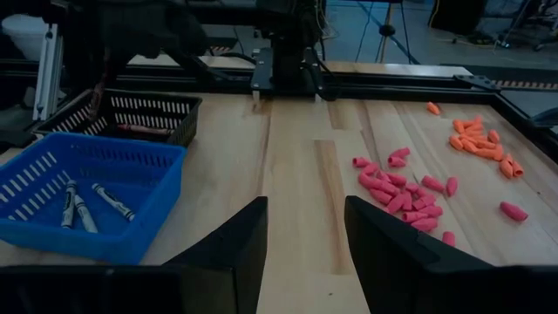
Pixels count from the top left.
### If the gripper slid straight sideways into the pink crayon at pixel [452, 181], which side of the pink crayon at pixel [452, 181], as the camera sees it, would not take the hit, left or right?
right

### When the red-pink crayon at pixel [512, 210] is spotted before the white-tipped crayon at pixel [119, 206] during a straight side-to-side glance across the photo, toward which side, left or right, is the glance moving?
left

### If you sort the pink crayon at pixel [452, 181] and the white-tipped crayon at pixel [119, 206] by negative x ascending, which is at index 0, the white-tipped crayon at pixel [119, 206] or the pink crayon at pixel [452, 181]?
the pink crayon

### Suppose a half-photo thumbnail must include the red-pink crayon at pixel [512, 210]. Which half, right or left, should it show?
right

